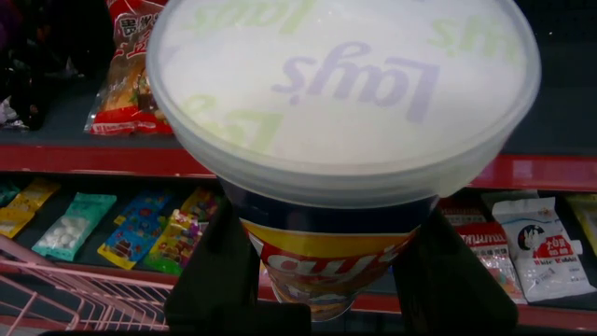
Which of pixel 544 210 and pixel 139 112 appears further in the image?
pixel 544 210

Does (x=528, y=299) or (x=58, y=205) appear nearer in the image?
(x=528, y=299)

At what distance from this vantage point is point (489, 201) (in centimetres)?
73.9

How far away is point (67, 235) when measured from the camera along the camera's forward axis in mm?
798

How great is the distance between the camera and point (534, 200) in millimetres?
706

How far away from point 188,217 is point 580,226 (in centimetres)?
98.3

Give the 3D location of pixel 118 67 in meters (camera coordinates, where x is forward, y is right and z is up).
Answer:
(0.454, -0.276, 0.166)

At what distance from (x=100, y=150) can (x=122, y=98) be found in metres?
0.083

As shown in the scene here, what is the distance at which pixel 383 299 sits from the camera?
0.650 meters

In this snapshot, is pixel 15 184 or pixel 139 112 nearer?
pixel 139 112

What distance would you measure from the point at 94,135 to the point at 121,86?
8.7 centimetres

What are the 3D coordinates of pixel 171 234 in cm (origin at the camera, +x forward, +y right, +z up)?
(79.3, -33.9, -15.6)

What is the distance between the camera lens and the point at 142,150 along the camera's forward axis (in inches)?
16.33

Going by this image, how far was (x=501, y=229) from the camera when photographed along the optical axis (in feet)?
2.242

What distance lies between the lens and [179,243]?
0.779 meters

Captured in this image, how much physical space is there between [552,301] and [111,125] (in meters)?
0.880

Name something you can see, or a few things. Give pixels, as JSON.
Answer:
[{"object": "pink cart", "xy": [56, 299]}]

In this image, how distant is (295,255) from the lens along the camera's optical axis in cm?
7.1
